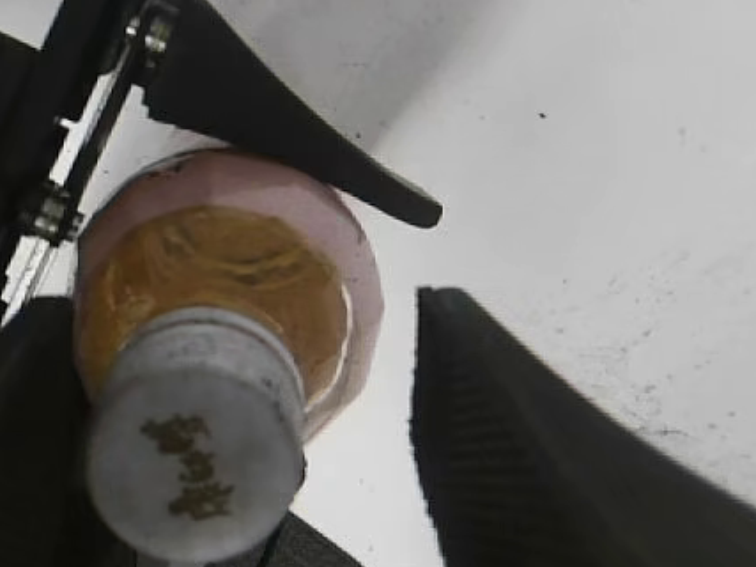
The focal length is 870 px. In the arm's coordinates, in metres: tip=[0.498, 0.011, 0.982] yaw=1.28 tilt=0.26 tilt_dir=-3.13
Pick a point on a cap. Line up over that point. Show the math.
Cap: at (193, 449)
Going straight down, the gripper lands at: (247, 359)
Gap right in the image: about -0.006 m
Gap up in the image: about -0.008 m
Image right, in the arm's axes = (cos(yaw), sin(yaw)) = (cos(1.28), sin(1.28)) = (0.287, 0.958)
Image up, in the arm's axes = (-sin(yaw), cos(yaw)) = (-0.958, 0.287)
Move = gap right * image right + gap up * image up = -0.006 * (0.287, 0.958) + (-0.008) * (-0.958, 0.287) = (0.006, -0.008) m
Goal = tip + move = (0.498, 0.011) + (0.006, -0.008) = (0.504, 0.003) m
Distance to move = sqrt(0.006^2 + (-0.008)^2) = 0.010 m
Lined up before moving (within 0.02 m)? 0.010 < 0.02, so yes
